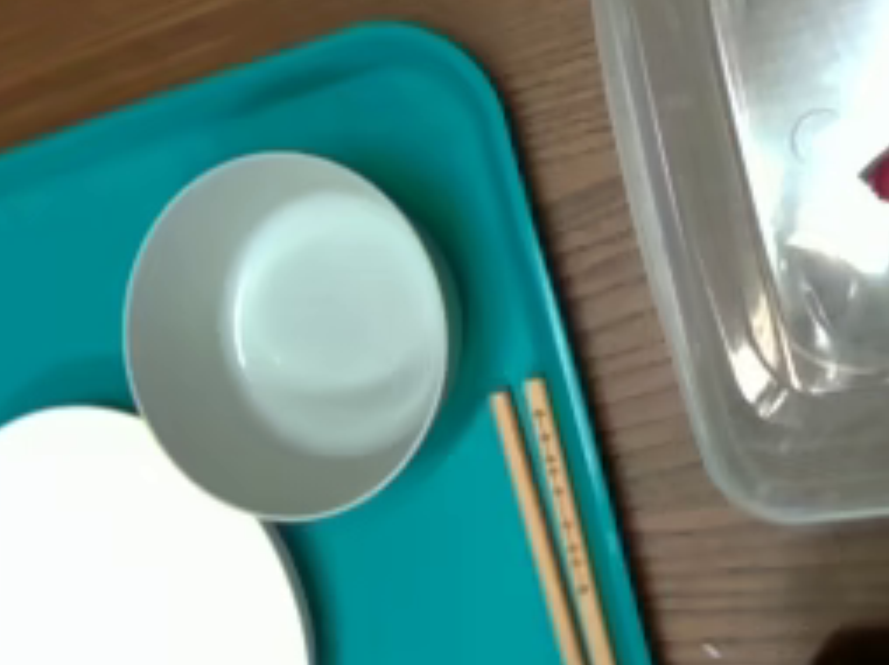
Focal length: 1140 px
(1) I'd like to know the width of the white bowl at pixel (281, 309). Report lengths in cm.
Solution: 11.2 centimeters
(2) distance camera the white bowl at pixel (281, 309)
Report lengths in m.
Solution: 0.418 meters
